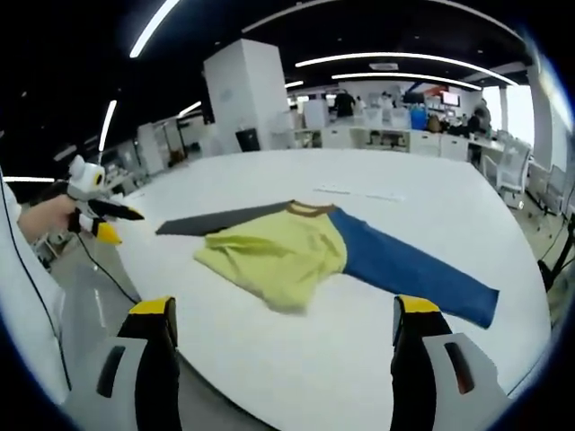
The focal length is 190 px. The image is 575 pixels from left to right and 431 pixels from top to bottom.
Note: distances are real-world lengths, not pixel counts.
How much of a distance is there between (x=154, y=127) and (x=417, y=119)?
657.3 centimetres

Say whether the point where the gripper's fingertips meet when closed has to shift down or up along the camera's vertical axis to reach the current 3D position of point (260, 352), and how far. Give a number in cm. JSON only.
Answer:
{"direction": "down", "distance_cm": 12.6}

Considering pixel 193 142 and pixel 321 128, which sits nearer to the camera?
pixel 321 128

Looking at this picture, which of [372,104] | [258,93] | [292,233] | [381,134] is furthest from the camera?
[372,104]

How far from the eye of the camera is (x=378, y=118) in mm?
1914

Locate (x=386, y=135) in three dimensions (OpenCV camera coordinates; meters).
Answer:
(2.347, -1.862, 3.628)

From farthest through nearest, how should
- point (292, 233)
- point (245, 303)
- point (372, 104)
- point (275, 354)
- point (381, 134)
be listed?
point (372, 104) > point (381, 134) > point (292, 233) > point (245, 303) > point (275, 354)

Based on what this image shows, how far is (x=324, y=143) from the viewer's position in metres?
2.381

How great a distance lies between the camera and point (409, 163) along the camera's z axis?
28.32 inches

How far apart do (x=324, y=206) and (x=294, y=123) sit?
8.123ft

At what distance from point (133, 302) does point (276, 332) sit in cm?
33.4

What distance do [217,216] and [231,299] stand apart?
335 mm

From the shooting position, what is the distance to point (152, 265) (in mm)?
403

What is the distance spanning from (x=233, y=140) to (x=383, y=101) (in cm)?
466.2

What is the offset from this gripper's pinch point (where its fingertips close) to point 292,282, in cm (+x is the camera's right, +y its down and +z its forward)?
(0.2, 5.4, 17.5)

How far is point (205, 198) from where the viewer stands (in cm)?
73.8

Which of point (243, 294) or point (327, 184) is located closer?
point (243, 294)

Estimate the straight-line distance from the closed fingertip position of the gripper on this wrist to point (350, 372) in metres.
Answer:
0.151

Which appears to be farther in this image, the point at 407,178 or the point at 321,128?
the point at 321,128

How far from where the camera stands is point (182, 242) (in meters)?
0.477

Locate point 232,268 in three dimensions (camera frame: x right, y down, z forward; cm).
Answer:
(-10.3, 10.3, 36.0)

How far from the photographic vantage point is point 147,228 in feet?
1.991

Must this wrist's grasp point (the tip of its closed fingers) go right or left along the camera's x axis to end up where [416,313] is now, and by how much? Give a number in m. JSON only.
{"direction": "right", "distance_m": 0.055}

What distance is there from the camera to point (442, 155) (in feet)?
5.132

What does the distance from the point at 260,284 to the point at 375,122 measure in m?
2.387

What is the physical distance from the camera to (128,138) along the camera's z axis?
389.7cm

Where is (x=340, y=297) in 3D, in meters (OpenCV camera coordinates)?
(0.087, 0.125, 0.264)
